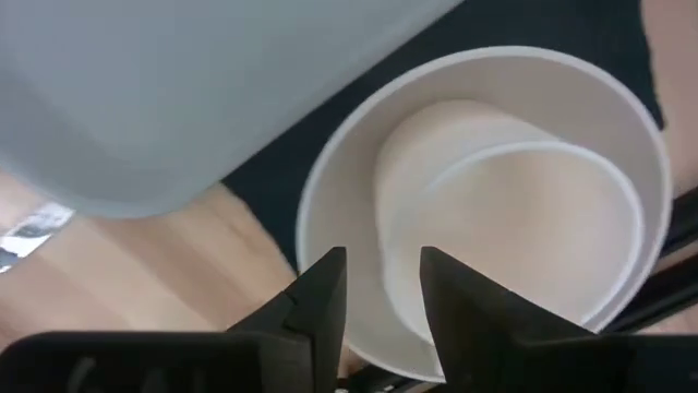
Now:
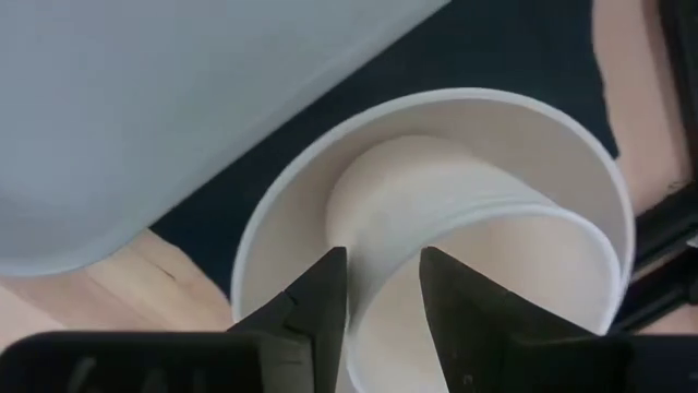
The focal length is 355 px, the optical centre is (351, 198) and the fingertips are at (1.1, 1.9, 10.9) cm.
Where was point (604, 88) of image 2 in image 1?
[651, 57]
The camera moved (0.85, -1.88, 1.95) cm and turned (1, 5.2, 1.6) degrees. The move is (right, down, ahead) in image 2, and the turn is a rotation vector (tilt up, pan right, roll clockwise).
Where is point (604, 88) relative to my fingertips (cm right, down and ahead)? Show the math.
In image 1: (651, 57)
Lens distortion: small
Without the rotation = (651, 57) rotated by (-1, -5.2, -1.6) degrees = (594, 66)
Parallax in y = 66 - 88 = -22 px
Pixels from centre = 66 - 198 = -132 px
Depth = (focal length × move down - pixels from centre × move ahead) / parallax = (355 × (-1.88) - (-132) × 1.95) / (-22) = (-667.4 - (-257.4)) / (-22) = -410 / (-22) = 18.6 cm
Right of the camera ≈ 13.5 cm
Down from the camera ≈ -5.8 cm
From the fingertips = (right, down, depth) - fingertips = (13.5, -5.8, 18.6) - (1.1, 1.9, 10.9) = (12.4, -7.7, 7.7) cm
Between the fingers? no
